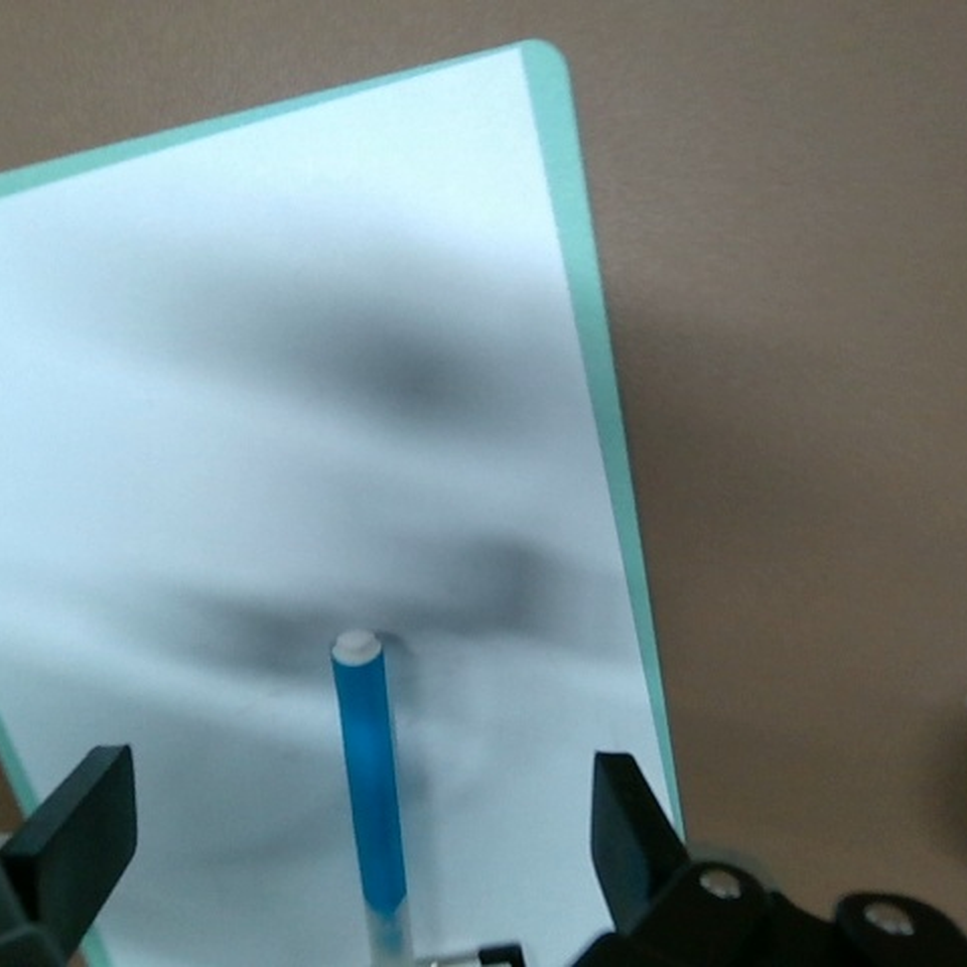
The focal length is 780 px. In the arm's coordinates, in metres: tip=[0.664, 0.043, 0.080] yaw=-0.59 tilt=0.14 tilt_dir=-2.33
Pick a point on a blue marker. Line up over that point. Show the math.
Blue marker: pixel (357, 653)
Where the gripper would land: (390, 613)
Error right in the image ~ -0.010 m
Error up in the image ~ -0.010 m
Image right, in the arm's axes = (cos(yaw), sin(yaw)) = (cos(-0.59), sin(-0.59)) = (0.831, -0.556)
Image up, in the arm's axes = (-sin(yaw), cos(yaw)) = (0.556, 0.831)
Move = error right * image right + error up * image up = -0.010 * (0.831, -0.556) + (-0.010) * (0.556, 0.831) = (-0.014, -0.003) m
New position = tip + move = (0.664, 0.043) + (-0.014, -0.003) = (0.650, 0.040) m
Length of the move = sqrt((-0.014)**2 + (-0.003)**2) = 0.014 m
Lined up before the move (within 0.02 m)? 0.014 < 0.02, so yes
